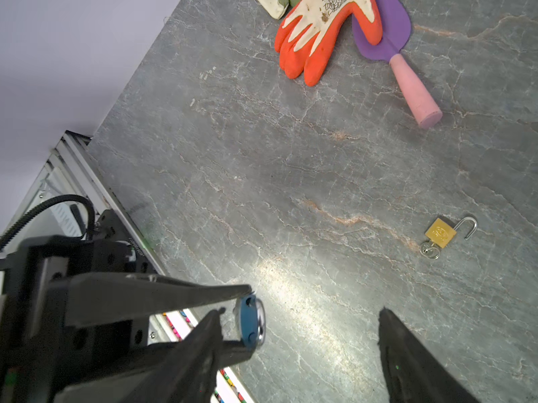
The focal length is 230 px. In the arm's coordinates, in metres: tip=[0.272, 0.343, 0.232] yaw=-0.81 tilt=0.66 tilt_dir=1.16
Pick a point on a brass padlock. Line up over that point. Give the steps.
Brass padlock: at (440, 233)
Going straight down, the gripper lands at: (344, 256)
Error right in the image ≈ 0.114 m
Error up in the image ≈ 0.028 m
Image right, in the arm's axes = (cos(yaw), sin(yaw)) = (cos(-0.81), sin(-0.81)) = (0.689, -0.724)
Image up, in the arm's axes = (-sin(yaw), cos(yaw)) = (0.724, 0.689)
Move = error right × image right + error up × image up = 0.114 × (0.689, -0.724) + 0.028 × (0.724, 0.689) = (0.099, -0.063) m
Goal = tip + move = (0.272, 0.343) + (0.099, -0.063) = (0.371, 0.280) m
Length of the move = √(0.099² + (-0.063)²) = 0.117 m
Already lined up (within 0.02 m)? 0.117 ≥ 0.02, so no
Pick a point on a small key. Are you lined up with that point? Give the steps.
Small key: at (430, 249)
Going straight down, the gripper lands at: (344, 256)
Error right in the image ≈ 0.104 m
Error up in the image ≈ 0.010 m
Image right, in the arm's axes = (cos(yaw), sin(yaw)) = (cos(-0.81), sin(-0.81)) = (0.689, -0.724)
Image up, in the arm's axes = (-sin(yaw), cos(yaw)) = (0.724, 0.689)
Move = error right × image right + error up × image up = 0.104 × (0.689, -0.724) + 0.010 × (0.724, 0.689) = (0.079, -0.068) m
Goal = tip + move = (0.272, 0.343) + (0.079, -0.068) = (0.351, 0.275) m
Length of the move = √(0.079² + (-0.068)²) = 0.104 m
Lined up (within 0.02 m)? 0.104 ≥ 0.02, so no
